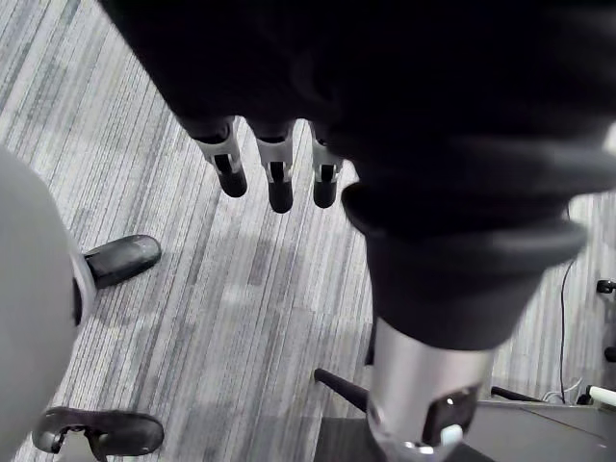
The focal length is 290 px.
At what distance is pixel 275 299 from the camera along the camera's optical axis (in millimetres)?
648

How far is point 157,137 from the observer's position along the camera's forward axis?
22.52 inches

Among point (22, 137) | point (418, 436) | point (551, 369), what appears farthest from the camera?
point (551, 369)

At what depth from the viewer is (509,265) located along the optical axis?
0.247 feet

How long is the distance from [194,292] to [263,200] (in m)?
0.237

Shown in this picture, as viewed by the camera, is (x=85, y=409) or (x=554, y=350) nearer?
(x=85, y=409)

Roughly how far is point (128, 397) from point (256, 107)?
2.120 ft

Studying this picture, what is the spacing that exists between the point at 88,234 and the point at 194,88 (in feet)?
1.891

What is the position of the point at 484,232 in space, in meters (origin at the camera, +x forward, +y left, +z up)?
(0.074, -0.043, 0.002)

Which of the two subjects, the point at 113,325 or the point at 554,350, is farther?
the point at 554,350

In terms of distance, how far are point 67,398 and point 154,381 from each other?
0.133 meters

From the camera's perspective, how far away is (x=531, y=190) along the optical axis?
61mm

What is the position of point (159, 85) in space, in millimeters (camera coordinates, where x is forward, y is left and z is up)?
(86, 46, 46)

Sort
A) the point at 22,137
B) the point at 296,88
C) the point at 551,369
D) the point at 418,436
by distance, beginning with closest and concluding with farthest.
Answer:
the point at 296,88 → the point at 418,436 → the point at 22,137 → the point at 551,369

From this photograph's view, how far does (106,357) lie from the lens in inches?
20.53

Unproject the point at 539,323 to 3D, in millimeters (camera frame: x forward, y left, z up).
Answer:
(1101, -844, -314)

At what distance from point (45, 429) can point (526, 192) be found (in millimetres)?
716

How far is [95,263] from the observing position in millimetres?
498

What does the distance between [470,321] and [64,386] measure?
2.195 ft

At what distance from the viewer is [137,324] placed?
0.542 metres

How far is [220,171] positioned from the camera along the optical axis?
0.158 meters

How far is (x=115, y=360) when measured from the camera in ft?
1.732
